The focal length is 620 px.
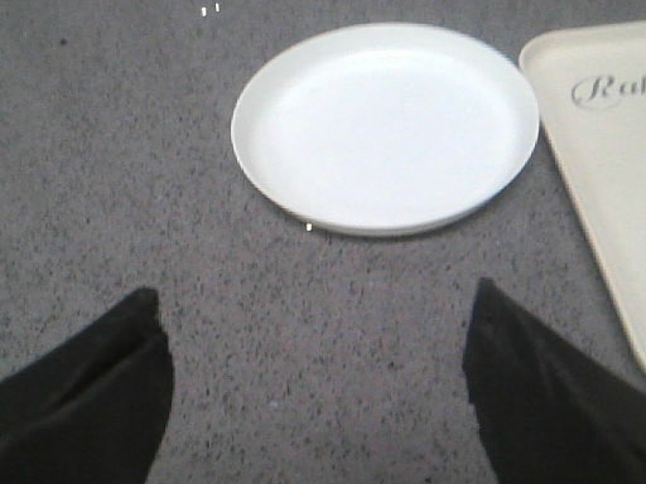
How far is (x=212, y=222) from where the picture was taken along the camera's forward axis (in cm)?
35.9

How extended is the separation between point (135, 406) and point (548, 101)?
35.6 centimetres

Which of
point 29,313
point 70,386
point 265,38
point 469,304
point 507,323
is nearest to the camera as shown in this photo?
point 70,386

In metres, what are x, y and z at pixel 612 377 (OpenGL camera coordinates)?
(0.038, -0.018, -0.084)

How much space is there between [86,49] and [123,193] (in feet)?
0.560

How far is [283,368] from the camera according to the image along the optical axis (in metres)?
0.298

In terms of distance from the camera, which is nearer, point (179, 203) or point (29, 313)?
point (29, 313)

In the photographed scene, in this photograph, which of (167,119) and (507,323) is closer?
(507,323)

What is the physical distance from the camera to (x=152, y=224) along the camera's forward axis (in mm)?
362

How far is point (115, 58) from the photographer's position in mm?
469

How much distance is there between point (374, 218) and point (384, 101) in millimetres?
101

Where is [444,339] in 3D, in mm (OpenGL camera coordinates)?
(58, -46, -298)

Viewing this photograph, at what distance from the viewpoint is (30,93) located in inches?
17.81

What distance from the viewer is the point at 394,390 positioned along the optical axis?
11.23 inches

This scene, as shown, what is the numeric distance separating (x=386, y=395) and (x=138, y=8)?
15.60 inches

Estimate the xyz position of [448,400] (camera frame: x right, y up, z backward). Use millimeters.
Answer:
(55, -69, -280)

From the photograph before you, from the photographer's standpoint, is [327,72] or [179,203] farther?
[327,72]

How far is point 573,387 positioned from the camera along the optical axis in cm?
8.2

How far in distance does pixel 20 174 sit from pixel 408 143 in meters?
0.249

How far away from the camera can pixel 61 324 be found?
0.327 metres

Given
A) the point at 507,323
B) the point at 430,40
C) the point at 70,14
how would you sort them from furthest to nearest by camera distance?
the point at 70,14
the point at 430,40
the point at 507,323

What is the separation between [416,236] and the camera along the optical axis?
1.107ft

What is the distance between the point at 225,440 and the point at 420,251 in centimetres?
13.5
